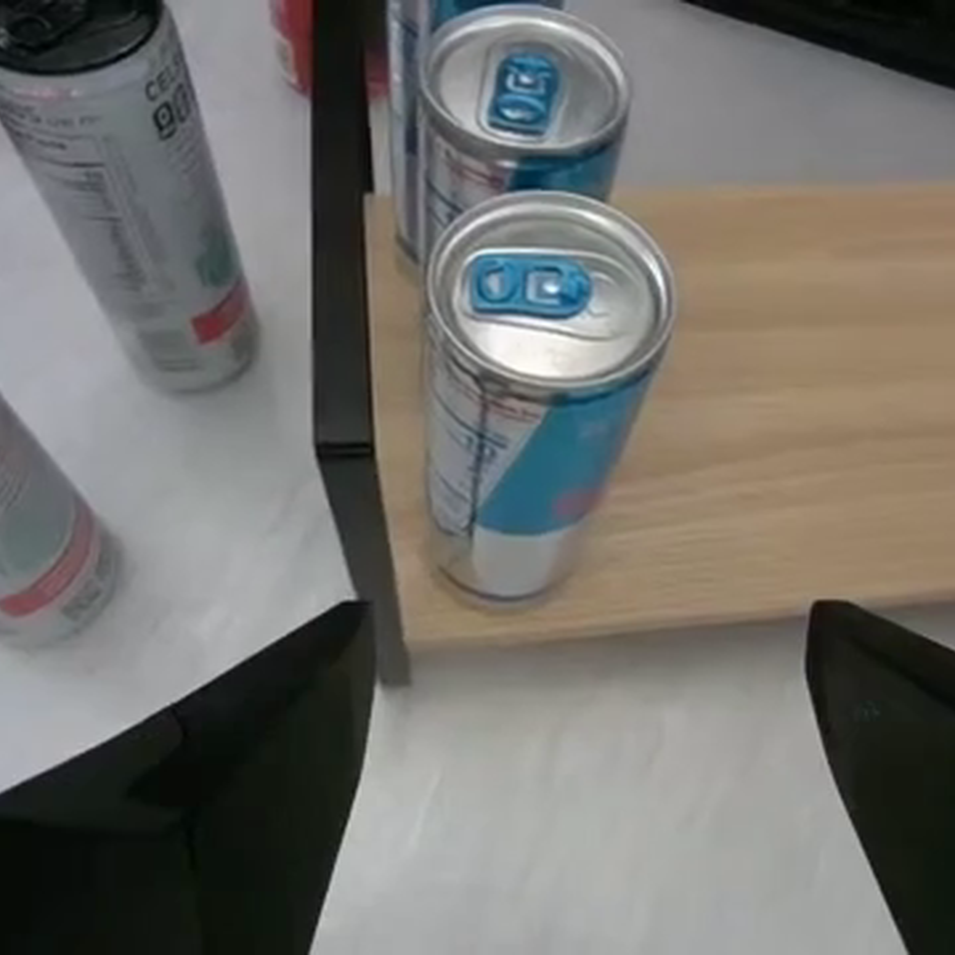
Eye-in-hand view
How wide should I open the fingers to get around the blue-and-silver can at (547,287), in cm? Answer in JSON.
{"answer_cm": 4.8}
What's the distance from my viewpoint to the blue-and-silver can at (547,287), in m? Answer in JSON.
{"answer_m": 0.178}
